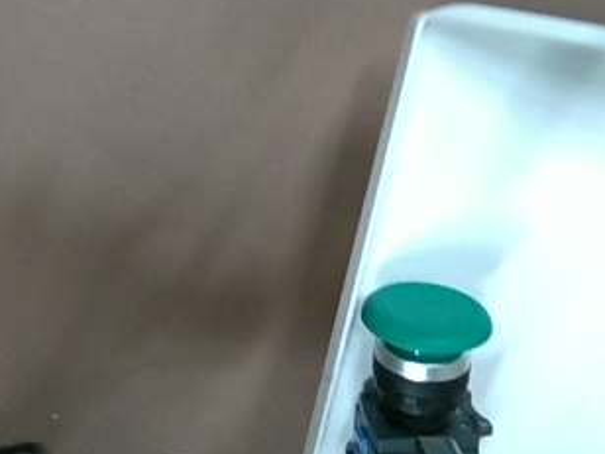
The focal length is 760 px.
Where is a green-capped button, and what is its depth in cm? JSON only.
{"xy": [425, 321], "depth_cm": 22.4}
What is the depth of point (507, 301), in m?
0.247
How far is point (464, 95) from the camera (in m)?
0.228
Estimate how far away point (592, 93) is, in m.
0.231
